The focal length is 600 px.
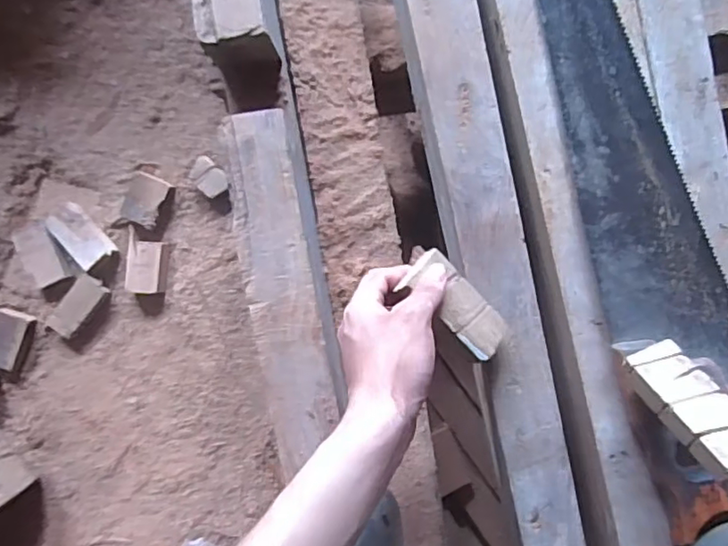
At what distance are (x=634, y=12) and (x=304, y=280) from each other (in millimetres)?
323

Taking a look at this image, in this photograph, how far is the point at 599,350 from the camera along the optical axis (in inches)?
17.84

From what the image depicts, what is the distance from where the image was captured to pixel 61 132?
0.89 metres

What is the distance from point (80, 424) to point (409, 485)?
0.57m

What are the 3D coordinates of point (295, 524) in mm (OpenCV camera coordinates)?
(-33, 128, 308)

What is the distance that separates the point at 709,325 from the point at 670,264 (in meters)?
0.06

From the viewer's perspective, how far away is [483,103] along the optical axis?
450mm

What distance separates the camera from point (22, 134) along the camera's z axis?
0.89 meters

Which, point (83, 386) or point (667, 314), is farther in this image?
point (83, 386)

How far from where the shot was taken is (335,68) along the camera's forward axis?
54.6cm

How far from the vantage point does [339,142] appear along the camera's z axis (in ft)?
1.80

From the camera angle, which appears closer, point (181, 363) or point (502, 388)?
point (502, 388)

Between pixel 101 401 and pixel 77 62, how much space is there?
1.534ft

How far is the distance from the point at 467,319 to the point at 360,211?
0.566ft

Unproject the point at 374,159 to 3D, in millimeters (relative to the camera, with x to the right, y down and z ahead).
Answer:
(12, -102, 549)

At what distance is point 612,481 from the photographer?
1.504 ft

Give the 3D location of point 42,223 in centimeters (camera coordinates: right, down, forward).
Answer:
(-42.7, -6.5, 88.7)

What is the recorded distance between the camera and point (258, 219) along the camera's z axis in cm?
46.0

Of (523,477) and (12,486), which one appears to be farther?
(12,486)

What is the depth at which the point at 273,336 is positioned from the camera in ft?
1.52

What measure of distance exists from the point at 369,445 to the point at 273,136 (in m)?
0.24
